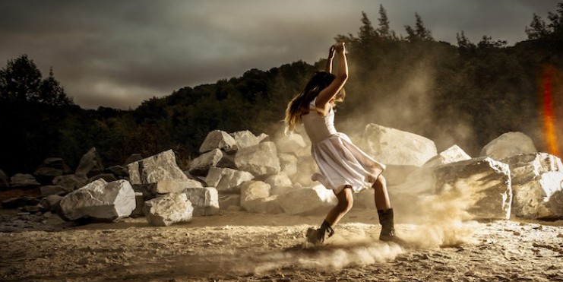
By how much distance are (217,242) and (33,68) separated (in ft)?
76.3

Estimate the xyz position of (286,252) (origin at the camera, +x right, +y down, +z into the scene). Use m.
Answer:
(0.05, 1.04, 3.40)

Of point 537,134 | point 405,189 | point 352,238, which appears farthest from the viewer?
point 537,134

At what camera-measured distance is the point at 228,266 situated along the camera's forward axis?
9.91 feet

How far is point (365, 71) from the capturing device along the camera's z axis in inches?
490

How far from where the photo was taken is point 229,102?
19.2 m

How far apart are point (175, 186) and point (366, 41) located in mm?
8895

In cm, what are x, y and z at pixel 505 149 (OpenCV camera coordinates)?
(486, 18, 789)

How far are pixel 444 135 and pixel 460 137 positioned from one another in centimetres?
39

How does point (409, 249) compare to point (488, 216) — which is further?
point (488, 216)

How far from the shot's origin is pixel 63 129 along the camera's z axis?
2121 centimetres

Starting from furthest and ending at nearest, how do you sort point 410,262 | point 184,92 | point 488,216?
point 184,92 > point 488,216 > point 410,262

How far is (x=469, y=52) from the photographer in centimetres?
1170

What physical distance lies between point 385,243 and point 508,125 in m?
7.34

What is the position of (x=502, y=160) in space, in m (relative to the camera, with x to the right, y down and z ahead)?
(4.02, 0.36, 6.62)

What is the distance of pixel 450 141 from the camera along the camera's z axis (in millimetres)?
9620

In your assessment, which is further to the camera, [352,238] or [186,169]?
[186,169]

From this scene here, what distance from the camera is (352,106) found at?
11.7 meters

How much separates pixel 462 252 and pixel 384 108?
27.1 feet

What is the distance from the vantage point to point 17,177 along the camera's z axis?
14.5 metres

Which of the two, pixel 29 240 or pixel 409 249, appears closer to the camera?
pixel 409 249

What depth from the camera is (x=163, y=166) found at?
30.3 ft

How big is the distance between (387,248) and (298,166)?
5948 millimetres
